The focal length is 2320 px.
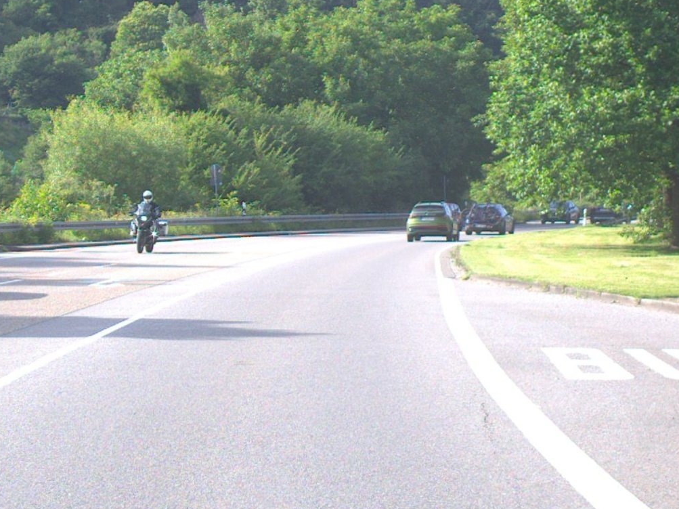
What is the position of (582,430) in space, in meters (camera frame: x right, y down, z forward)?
(1.63, 1.17, 15.75)

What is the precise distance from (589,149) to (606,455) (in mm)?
47400

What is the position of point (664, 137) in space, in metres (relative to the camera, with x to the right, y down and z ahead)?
(8.48, -3.06, 61.12)

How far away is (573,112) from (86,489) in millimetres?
50738

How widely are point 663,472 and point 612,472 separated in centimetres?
28

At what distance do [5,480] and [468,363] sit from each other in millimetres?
9712

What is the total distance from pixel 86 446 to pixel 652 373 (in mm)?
7912

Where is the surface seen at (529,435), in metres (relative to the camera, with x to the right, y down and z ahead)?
(1.24, 1.17, 15.25)

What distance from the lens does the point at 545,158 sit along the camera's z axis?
64.0 meters

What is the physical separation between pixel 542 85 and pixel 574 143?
15.9 feet

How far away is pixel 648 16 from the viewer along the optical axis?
204 ft

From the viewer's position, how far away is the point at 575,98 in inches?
2427

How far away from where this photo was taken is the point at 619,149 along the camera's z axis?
60729mm

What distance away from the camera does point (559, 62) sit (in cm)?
6290

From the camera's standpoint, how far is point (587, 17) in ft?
212

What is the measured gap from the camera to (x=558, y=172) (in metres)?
61.6

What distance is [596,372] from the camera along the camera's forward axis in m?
20.9

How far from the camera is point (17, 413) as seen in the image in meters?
16.3
